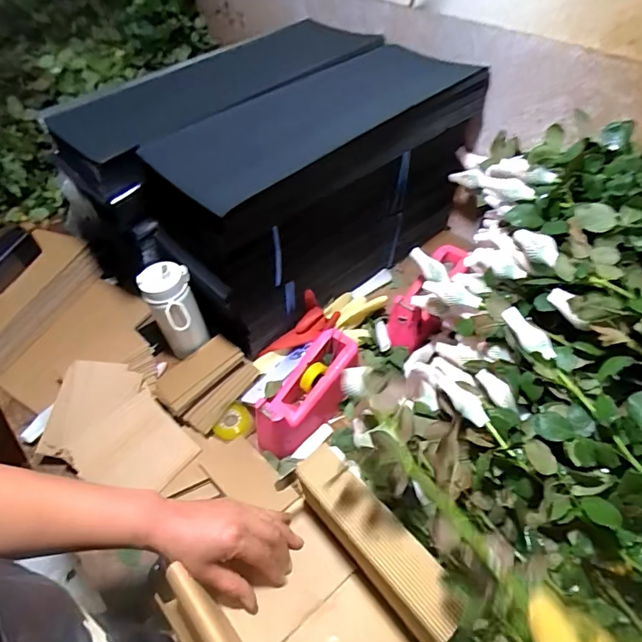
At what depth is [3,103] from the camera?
1.300m

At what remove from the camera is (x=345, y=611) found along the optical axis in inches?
19.71

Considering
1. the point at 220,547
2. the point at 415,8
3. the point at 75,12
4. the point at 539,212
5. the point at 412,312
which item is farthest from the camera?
the point at 75,12

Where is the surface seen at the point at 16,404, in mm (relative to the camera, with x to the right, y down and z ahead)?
(-547, 149, 832)

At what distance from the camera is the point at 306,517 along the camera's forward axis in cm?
57.1

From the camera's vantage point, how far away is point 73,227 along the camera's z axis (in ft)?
3.865

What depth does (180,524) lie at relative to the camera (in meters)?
0.480

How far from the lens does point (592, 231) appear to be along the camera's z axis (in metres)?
0.591

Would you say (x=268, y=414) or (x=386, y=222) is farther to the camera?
(x=386, y=222)

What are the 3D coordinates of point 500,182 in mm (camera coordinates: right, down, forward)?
(270, -208, 696)

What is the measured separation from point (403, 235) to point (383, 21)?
1.723 ft

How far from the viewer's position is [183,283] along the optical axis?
76.8 centimetres

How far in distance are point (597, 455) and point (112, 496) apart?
52.2 centimetres

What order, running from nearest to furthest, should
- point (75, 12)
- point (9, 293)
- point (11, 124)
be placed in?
point (9, 293) < point (11, 124) < point (75, 12)

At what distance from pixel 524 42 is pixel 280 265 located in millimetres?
521

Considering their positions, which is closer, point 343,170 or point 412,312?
point 343,170

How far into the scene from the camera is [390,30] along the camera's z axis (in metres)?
1.086

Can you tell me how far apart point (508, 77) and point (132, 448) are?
2.847 ft

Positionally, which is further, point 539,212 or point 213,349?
point 213,349

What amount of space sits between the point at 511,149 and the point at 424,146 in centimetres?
17.3

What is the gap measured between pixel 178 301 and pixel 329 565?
458mm

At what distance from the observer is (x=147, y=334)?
880 millimetres

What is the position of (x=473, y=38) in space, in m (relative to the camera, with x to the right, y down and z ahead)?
(0.261, -0.483, 0.789)
